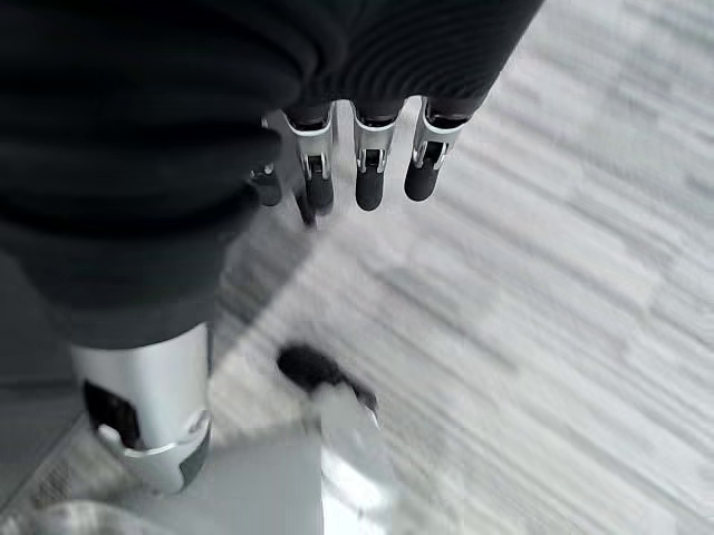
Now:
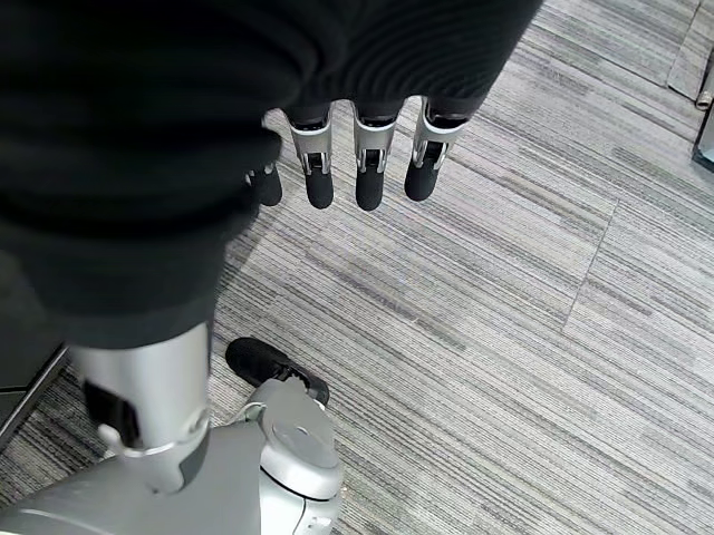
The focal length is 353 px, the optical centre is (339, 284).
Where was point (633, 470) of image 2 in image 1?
[688, 508]
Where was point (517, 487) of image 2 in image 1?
[568, 515]
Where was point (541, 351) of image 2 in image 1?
[599, 378]
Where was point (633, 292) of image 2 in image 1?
[699, 325]
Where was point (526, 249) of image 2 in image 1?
[588, 273]
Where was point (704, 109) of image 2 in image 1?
out of view
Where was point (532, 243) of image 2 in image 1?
[595, 268]
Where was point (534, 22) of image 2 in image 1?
[603, 45]
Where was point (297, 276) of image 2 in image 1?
[353, 286]
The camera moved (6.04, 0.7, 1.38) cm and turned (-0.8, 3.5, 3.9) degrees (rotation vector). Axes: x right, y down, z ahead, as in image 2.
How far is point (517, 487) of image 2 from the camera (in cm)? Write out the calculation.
In image 1: (568, 515)
Lens distortion: small
Without the rotation = (568, 515) rotated by (0.8, -3.5, -3.9) degrees = (551, 485)
Disparity in x = 551 - 517 = 34 px
Pixels from centre = 551 - 339 = 212 px
Depth = (focal length × move right - pixels from centre × move ahead) / disparity = (353 × 6.04 - 212 × 1.38) / 34 = (2132.12 - 292.56) / 34 = 1839.56 / 34 = 54.1 cm
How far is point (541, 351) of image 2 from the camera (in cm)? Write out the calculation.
In image 1: (599, 378)
Lens distortion: small
Without the rotation = (599, 378) rotated by (0.8, -3.5, -3.9) degrees = (572, 353)
Disparity in x = 572 - 541 = 31 px
Pixels from centre = 572 - 339 = 233 px
Depth = (focal length × move right - pixels from centre × move ahead) / disparity = (353 × 6.04 - 233 × 1.38) / 31 = (2132.12 - 321.54) / 31 = 1810.58 / 31 = 58.4 cm
